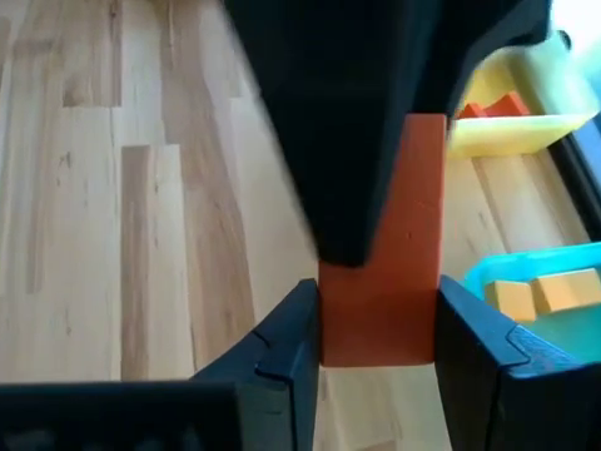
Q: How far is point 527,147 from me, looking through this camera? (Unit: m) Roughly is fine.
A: 0.39
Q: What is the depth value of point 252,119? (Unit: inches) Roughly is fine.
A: 15
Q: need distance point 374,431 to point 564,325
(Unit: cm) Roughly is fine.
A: 19
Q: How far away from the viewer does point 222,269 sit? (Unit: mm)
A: 306
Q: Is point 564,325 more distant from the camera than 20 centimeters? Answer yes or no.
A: Yes.
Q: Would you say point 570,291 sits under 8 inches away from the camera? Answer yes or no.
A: No.
